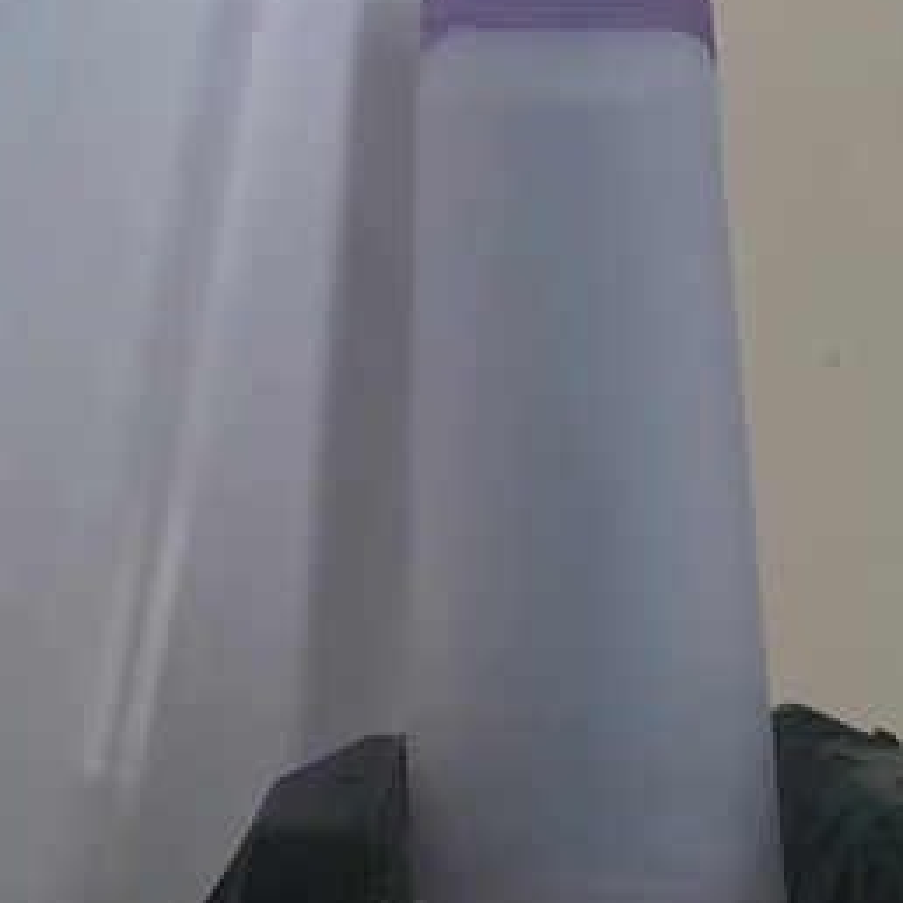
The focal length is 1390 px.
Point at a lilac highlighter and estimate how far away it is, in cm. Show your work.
Location: (575, 505)
Edge pixels: (416, 417), (744, 400)
Size in pixels = √((744 - 416)² + (417 - 400)²) = 328 px
True size ≈ 2.6 cm
Depth = focal length · true size / size in pixels = 1390 · 2.6 / 328 = 11.0 cm
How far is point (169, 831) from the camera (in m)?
0.14
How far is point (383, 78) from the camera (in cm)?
15.5
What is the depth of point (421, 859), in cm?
9.6
